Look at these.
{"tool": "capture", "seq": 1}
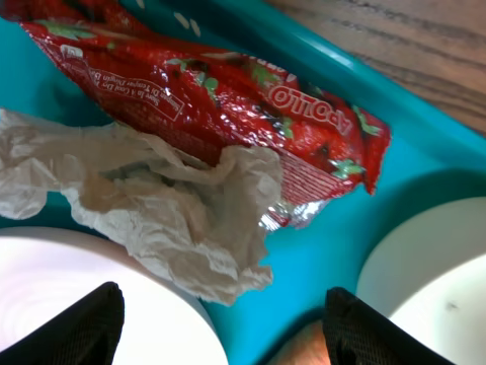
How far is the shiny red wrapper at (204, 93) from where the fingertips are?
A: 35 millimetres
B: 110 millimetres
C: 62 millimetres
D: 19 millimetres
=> C
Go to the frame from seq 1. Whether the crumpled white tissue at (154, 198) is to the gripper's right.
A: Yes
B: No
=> B
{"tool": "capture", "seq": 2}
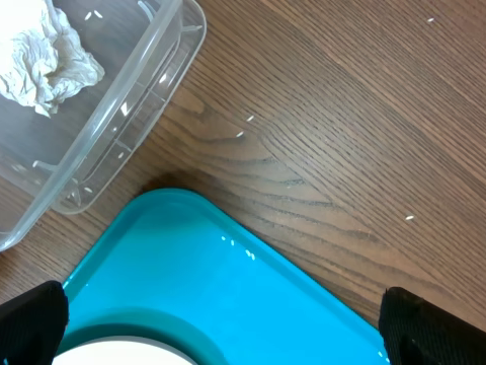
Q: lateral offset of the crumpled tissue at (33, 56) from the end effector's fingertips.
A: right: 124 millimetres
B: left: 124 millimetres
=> B
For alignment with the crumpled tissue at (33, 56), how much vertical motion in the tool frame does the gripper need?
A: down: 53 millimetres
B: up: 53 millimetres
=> B
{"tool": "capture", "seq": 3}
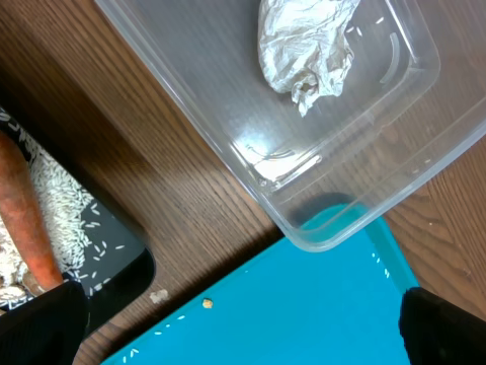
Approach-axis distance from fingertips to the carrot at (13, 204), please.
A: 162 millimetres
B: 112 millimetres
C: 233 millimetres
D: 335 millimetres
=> B
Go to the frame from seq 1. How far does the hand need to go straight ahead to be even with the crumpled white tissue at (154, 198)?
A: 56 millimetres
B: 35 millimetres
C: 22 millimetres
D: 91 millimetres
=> C
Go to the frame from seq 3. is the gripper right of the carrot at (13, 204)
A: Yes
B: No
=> A
